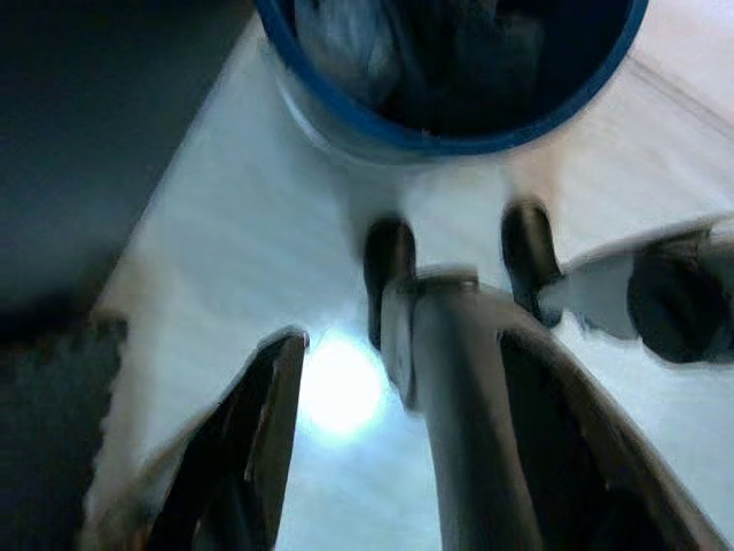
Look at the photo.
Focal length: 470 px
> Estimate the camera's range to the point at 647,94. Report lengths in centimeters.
approximately 64 cm
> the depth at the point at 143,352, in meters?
approximately 0.58 m
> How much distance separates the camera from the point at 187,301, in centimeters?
approximately 58 cm
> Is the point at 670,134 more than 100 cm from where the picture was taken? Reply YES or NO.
NO
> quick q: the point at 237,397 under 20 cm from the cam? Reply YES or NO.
YES
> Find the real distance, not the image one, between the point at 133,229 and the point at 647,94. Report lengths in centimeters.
approximately 70 cm
